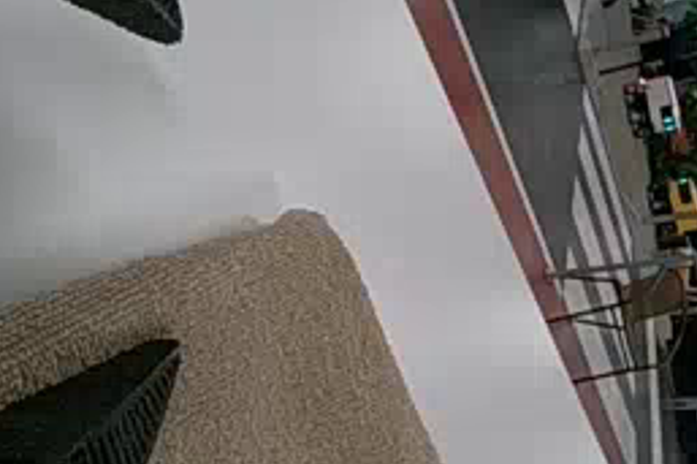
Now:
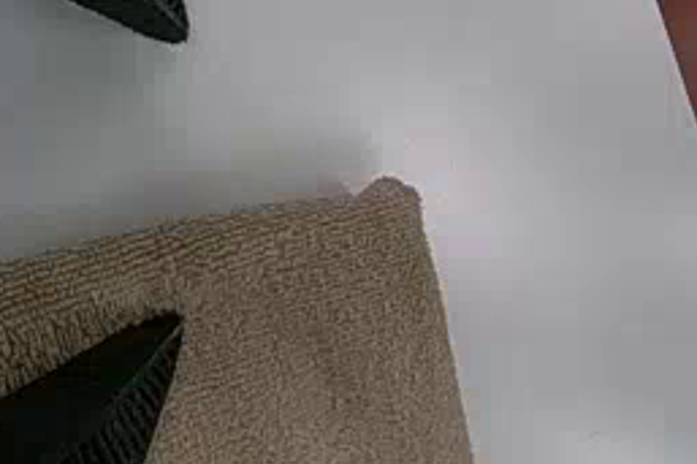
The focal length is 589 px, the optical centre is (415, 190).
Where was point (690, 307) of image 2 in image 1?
[517, 385]
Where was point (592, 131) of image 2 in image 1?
[417, 229]
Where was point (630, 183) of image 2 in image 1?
[454, 274]
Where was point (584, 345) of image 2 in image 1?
[436, 437]
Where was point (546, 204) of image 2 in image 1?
[386, 302]
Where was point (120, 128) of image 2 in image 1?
out of view
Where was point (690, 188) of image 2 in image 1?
[501, 274]
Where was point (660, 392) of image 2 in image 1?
out of view
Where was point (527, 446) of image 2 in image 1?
out of view
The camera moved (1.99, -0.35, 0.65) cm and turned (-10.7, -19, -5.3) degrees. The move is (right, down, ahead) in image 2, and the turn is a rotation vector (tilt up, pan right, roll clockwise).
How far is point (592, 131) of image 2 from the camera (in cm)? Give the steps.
Match in image 1: (417, 229)
Lens distortion: small
Corrected for the turn = (417, 229) rotated by (10.7, 19, 5.3) degrees = (622, 126)
Shift in x = 622 − 592 = 30 px
Pixels from centre = 622 − 415 = 207 px
Depth = (focal length × move right − pixels from centre × move ahead) ÷ shift = (589 × 1.99 − 207 × 0.65) ÷ 30 = (1172.11 − 134.55) ÷ 30 = 1037.56 ÷ 30 = 34.6 cm
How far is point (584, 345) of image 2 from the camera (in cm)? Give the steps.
Match in image 1: (436, 437)
Lens distortion: small
Corrected for the turn = (436, 437) rotated by (10.7, 19, 5.3) degrees = (615, 336)
Shift in x = 615 − 584 = 31 px
Pixels from centre = 615 − 415 = 200 px
Depth = (focal length × move right − pixels from centre × move ahead) ÷ shift = (589 × 1.99 − 200 × 0.65) ÷ 31 = (1172.11 − 130) ÷ 31 = 1042.11 ÷ 31 = 33.6 cm
